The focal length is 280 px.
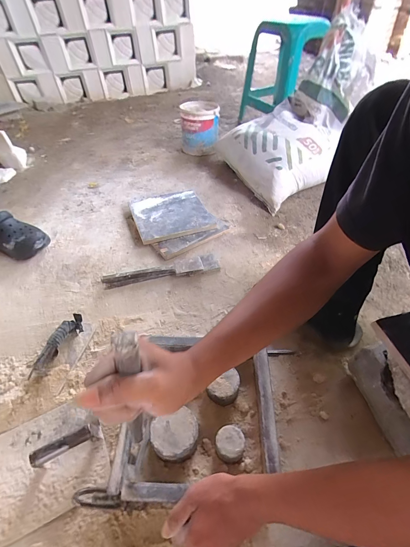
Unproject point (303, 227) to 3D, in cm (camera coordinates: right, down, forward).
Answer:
(33.7, -15.7, 95.5)

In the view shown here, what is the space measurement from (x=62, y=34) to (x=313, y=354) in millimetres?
2018

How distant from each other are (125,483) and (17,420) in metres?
0.283

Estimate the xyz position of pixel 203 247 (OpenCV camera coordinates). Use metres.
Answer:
(-0.005, -0.082, 0.889)

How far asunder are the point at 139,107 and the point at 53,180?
3.719 feet

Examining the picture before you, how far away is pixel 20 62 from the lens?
4.834 feet

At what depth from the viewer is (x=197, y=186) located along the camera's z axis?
1.140m

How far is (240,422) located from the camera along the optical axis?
1.558 feet

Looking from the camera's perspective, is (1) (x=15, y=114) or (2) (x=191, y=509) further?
(1) (x=15, y=114)

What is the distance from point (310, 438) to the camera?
20.88 inches

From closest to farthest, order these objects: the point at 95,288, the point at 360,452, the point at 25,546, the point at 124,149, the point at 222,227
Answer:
1. the point at 25,546
2. the point at 360,452
3. the point at 95,288
4. the point at 222,227
5. the point at 124,149

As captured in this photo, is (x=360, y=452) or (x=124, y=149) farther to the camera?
(x=124, y=149)

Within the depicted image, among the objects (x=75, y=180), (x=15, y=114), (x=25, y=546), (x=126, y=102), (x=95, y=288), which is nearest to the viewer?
(x=25, y=546)

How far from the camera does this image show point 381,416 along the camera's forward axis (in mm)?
523

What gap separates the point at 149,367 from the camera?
0.247 m

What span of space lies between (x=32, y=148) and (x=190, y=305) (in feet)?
3.790

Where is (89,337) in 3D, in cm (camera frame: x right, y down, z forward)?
(-27.1, 15.0, 66.7)

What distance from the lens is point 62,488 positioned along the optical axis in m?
0.475

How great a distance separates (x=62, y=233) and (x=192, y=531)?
845 mm

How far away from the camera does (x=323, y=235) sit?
0.360m

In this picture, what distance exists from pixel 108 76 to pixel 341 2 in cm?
164.4

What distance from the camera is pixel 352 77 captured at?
96.9 centimetres

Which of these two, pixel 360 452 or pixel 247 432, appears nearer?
pixel 247 432
